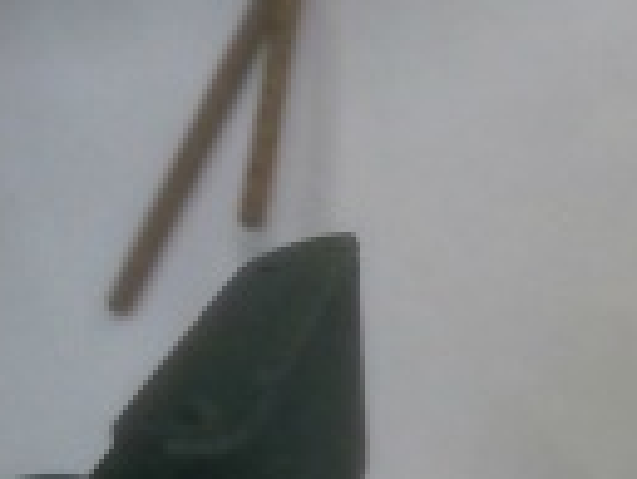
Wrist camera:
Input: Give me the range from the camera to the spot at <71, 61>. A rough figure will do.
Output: The depth is 260 mm.
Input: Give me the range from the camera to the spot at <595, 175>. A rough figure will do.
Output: The depth is 205 mm.
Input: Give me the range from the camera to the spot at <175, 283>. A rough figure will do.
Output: The depth is 215 mm.
